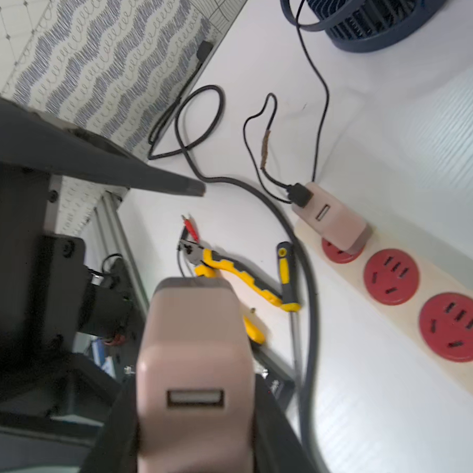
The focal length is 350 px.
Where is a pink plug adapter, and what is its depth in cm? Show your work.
Pixel: (324, 212)
Opposite edges: (307, 200), (364, 244)
Size in pixels = sqrt((364 - 307)^2 + (244 - 200)^2) = 72 px
Real size: about 5.4 cm
Distance from the camera = focal length * real size / size in pixels = 350 * 5.4 / 72 = 26.3 cm
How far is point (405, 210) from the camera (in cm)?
28.4
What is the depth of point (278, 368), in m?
0.313
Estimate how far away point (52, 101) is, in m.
0.670
